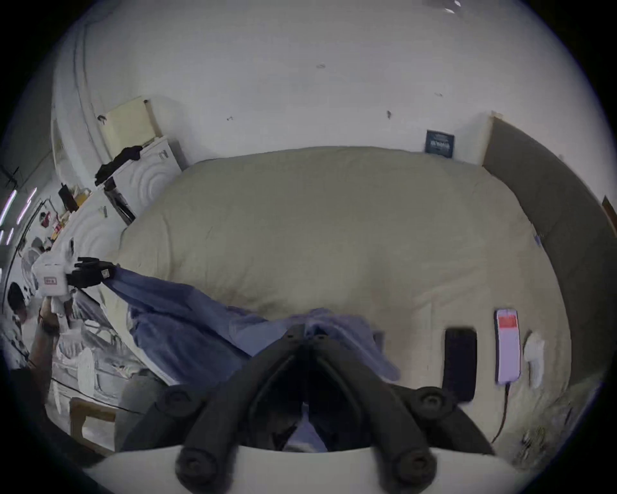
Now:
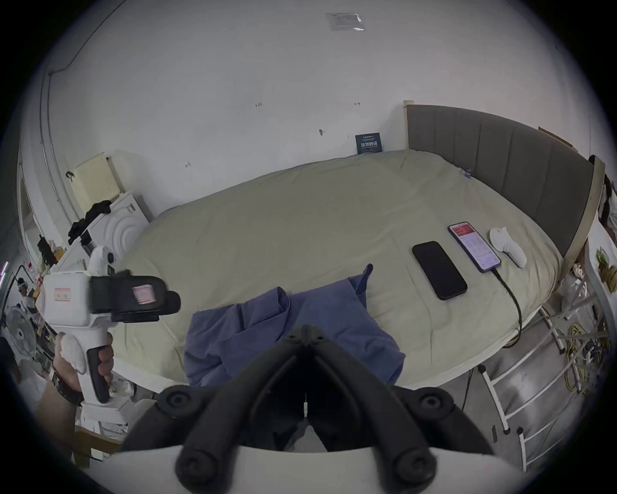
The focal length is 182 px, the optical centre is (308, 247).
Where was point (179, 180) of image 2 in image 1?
[220, 133]
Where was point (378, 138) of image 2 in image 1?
[451, 141]
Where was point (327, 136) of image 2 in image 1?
[395, 121]
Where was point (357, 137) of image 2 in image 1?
[428, 133]
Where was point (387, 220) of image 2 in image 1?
[437, 276]
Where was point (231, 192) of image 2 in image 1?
[273, 159]
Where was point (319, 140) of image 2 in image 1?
[385, 123]
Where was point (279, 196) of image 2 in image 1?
[322, 185]
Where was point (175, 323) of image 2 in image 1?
hidden
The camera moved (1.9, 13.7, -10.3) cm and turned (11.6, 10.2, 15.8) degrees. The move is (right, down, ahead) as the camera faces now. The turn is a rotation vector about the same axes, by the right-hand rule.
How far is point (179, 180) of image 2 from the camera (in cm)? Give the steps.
In image 1: (220, 133)
Lens distortion: too large to triangulate
Estimated depth ≈ 112.8 cm
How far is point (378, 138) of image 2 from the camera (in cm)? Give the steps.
In image 1: (451, 141)
Lens distortion: too large to triangulate
Estimated depth ≈ 104.4 cm
